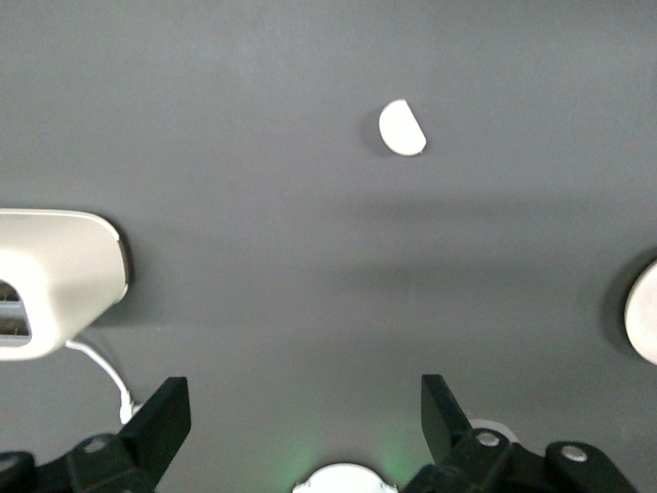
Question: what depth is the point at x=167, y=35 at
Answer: ~468 millimetres.

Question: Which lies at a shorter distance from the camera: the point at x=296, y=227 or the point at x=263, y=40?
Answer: The point at x=263, y=40.

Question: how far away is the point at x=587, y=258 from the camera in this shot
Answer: ~539 millimetres.

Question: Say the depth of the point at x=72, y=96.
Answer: ~495 millimetres.

